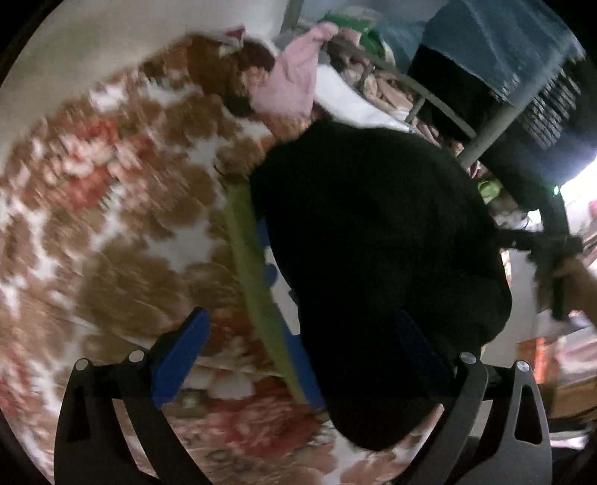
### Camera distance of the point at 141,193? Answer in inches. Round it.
14

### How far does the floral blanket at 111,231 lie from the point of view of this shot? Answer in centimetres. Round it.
31

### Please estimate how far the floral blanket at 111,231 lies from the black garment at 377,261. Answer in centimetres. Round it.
43

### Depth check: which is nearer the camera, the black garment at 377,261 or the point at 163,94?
black garment at 377,261

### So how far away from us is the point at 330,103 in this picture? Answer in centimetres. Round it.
56

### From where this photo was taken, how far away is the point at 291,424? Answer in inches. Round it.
10

